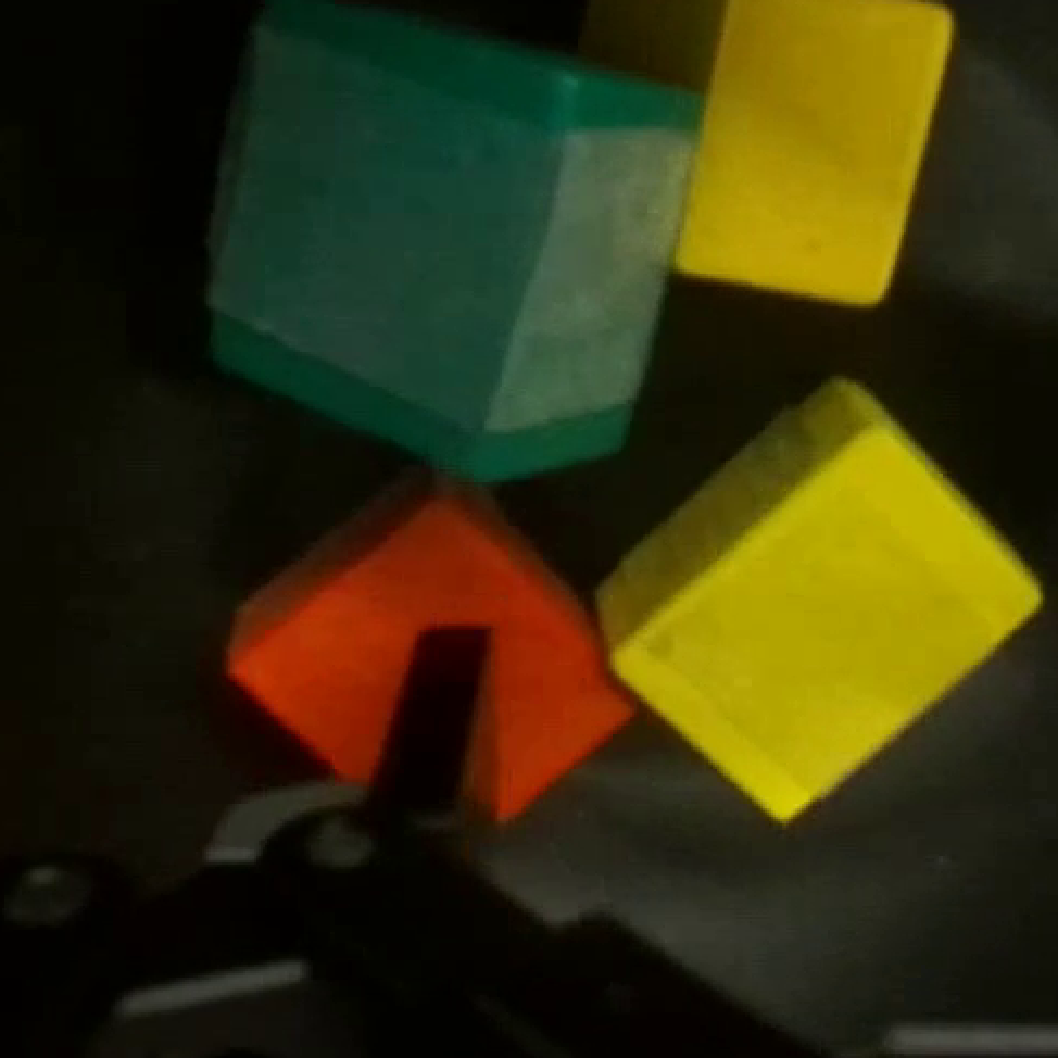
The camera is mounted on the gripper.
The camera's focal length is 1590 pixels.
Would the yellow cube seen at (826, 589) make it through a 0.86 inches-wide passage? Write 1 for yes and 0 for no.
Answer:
0
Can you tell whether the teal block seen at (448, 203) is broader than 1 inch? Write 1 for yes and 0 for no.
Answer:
1
